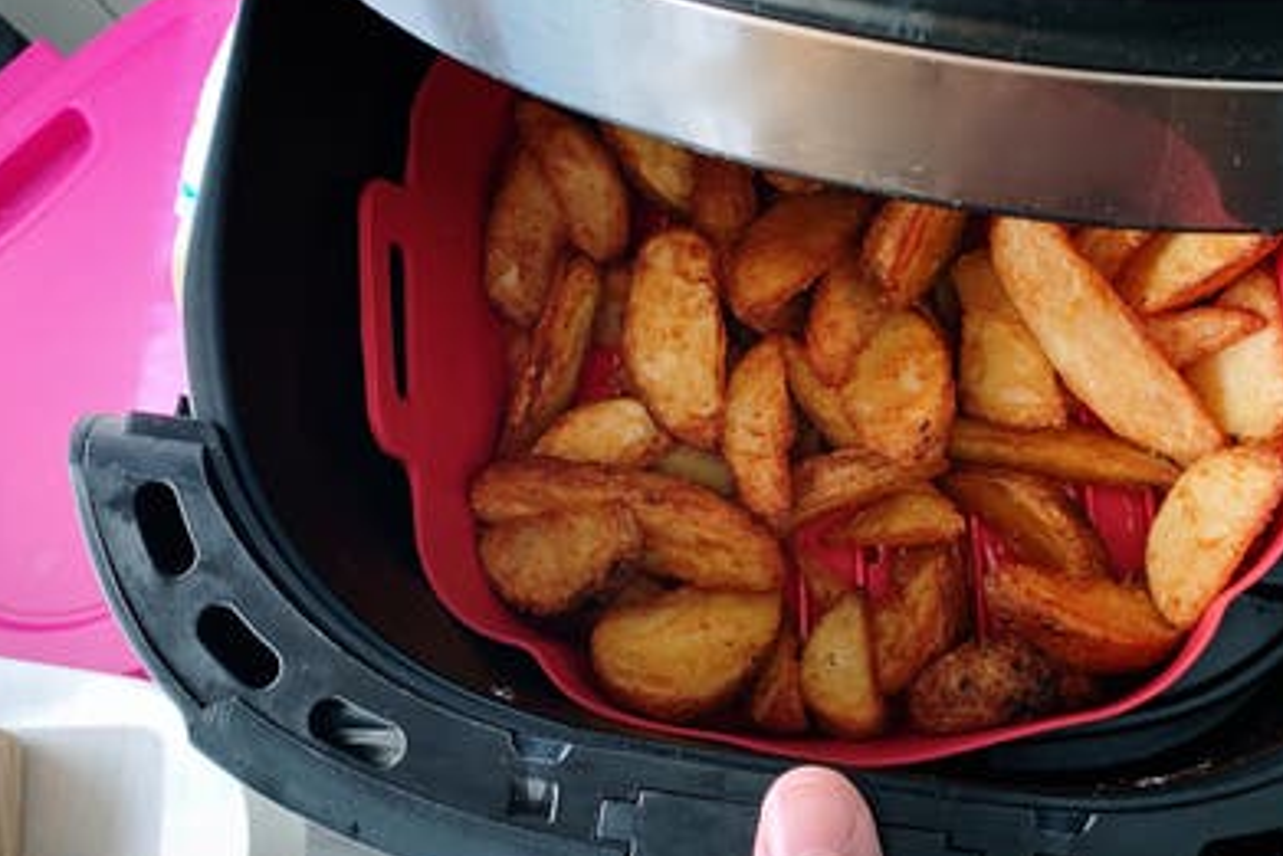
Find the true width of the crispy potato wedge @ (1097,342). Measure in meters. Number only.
0.020
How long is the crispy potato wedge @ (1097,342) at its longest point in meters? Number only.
0.067
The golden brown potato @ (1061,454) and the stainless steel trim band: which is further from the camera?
golden brown potato
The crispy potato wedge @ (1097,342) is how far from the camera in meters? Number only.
0.435
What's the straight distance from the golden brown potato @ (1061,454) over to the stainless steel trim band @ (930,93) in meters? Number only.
0.162
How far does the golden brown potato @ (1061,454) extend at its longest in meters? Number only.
0.051
